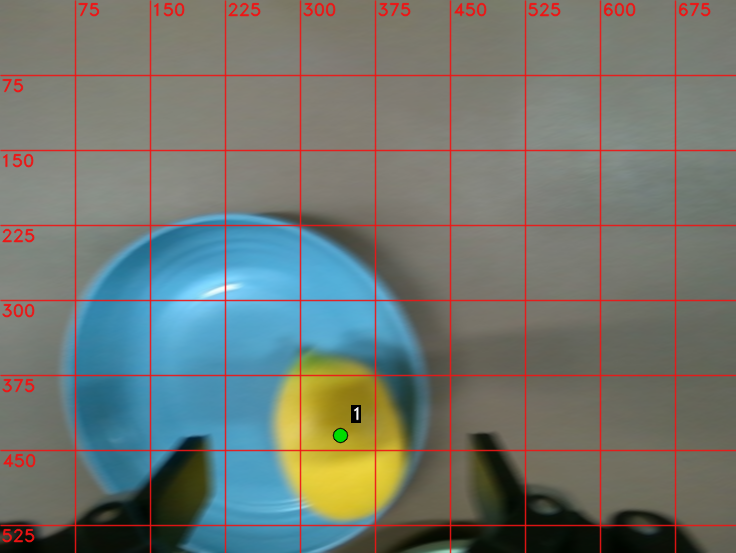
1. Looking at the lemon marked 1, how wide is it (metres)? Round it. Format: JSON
{"estimate_m": 0.06}
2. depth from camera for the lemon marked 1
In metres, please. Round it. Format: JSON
{"estimate_m": 0.21}
